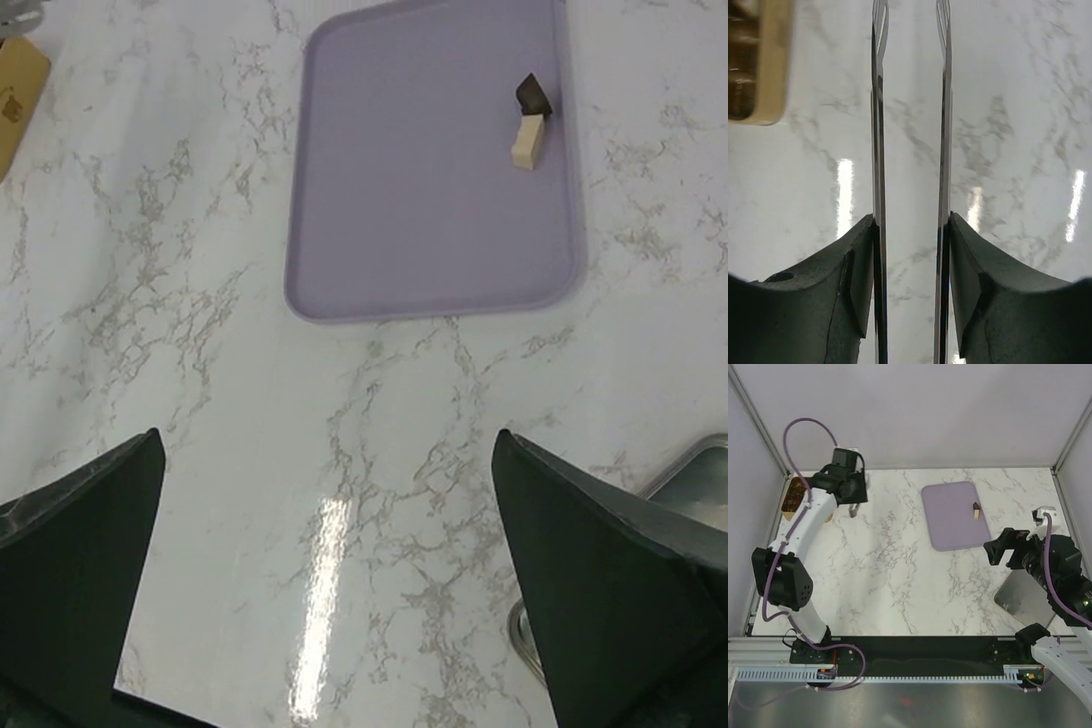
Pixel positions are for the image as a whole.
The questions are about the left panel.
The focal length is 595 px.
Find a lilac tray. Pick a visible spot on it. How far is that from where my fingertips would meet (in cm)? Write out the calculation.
Where the fingertips would meet: at (324, 448), depth ≈ 14.9 cm
Lilac tray: at (426, 197), depth ≈ 47.1 cm
Ahead = object depth - fingertip depth = 47.1 - 14.9 = 32.2 cm
Right of the fingertips ≈ 7.7 cm
Down from the fingertips ≈ -15.4 cm
Total distance = √(ahead² + right² + down²) = √(32.2² + 7.7² + (-15.4)²) = 36.5 cm
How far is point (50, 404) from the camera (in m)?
0.541
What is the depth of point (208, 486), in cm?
46.3
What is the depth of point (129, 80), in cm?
63.9
